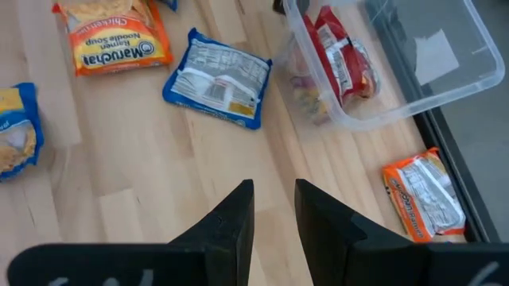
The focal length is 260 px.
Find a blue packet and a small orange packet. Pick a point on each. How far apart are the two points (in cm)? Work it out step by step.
Blue packet: at (216, 84), depth ≈ 37.2 cm
Small orange packet: at (419, 189), depth ≈ 39.5 cm
Offset in the image plane ≈ 34.6 cm
Depth offset = 39.5 - 37.2 = 2.3 cm
Total distance = sqrt(offset in the image plane^2 + depth offset^2) = sqrt(34.6^2 + 2.3^2) = 34.7 cm
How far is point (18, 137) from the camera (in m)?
0.31
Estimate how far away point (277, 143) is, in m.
0.40
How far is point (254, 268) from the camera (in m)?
0.36
